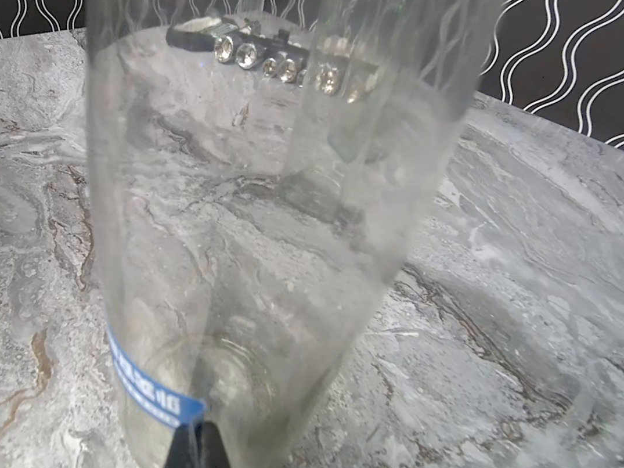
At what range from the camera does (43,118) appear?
294 millimetres

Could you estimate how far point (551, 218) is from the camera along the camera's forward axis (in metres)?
0.37

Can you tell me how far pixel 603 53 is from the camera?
0.51 meters

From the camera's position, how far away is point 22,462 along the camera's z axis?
0.432 feet

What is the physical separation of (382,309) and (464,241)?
9.9 cm

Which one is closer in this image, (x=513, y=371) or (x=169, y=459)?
(x=169, y=459)

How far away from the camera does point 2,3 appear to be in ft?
1.38

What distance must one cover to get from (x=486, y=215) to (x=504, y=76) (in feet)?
0.95

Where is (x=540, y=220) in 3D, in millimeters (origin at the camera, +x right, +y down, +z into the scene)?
(165, -10, 361)

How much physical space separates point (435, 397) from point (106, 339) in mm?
165

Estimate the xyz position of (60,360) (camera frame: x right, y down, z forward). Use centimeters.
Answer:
(-11.9, 5.7, 16.3)

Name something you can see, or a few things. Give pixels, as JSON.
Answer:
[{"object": "clear glass bottle", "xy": [260, 188]}, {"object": "blue label", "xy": [146, 385]}]

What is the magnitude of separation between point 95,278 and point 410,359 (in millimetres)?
177

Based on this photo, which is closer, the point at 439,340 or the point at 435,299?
the point at 439,340

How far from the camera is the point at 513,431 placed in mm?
217

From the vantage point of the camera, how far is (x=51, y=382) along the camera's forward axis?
0.15 metres

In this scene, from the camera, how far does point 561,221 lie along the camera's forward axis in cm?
36.6

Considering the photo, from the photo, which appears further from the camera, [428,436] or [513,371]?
[513,371]
